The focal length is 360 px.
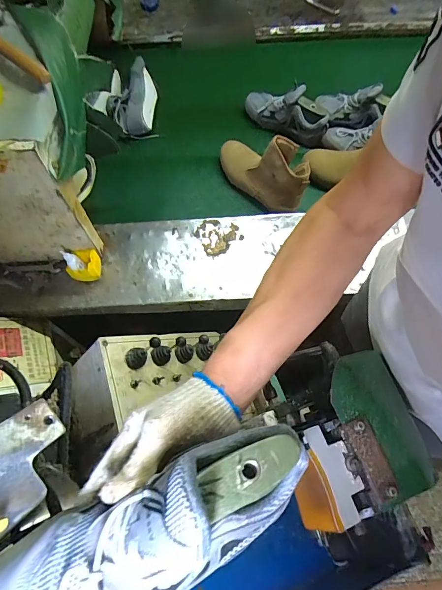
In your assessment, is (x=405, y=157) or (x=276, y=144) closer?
(x=405, y=157)

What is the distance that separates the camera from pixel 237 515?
26.5cm

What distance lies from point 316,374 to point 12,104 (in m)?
0.67

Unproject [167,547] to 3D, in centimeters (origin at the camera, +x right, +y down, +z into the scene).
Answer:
(-3.4, 15.9, 22.5)

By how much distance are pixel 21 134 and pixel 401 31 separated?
4.260 feet

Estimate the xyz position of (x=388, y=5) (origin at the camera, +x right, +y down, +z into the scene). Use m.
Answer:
(0.587, -1.014, 1.253)

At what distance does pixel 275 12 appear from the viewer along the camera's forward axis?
48.84 inches

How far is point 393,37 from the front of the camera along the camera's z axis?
4.030 ft

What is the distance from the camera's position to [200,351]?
80.4 centimetres

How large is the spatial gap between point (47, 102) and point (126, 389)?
520mm

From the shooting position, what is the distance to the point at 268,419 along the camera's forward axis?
0.60 m

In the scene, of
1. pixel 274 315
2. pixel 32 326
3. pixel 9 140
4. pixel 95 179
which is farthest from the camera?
pixel 95 179

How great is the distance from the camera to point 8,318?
2.721 feet

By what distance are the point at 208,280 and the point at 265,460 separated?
1.962 feet

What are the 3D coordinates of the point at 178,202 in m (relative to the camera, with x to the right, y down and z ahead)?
(-0.120, -0.263, 1.019)

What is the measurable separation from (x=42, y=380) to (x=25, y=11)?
0.76 m

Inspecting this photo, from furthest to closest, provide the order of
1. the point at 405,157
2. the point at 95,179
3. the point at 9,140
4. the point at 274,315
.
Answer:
the point at 95,179 > the point at 9,140 > the point at 274,315 > the point at 405,157

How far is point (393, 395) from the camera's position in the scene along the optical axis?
47.4cm

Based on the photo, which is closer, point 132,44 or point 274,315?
point 274,315

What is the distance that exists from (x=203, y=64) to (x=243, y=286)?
883 mm

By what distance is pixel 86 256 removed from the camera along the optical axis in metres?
0.84

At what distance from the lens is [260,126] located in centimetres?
107.4

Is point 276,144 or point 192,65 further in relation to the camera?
point 192,65
